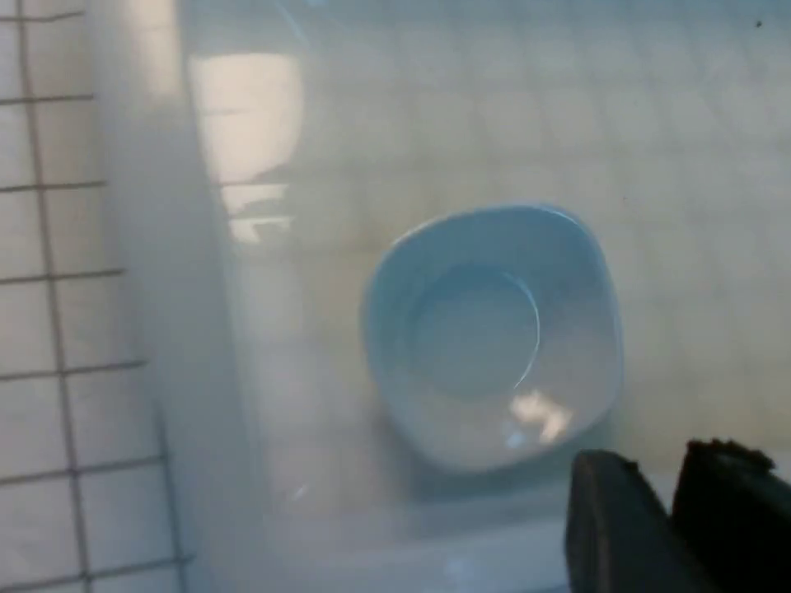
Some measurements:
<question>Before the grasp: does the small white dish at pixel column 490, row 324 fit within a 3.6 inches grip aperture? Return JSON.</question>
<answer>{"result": false}</answer>
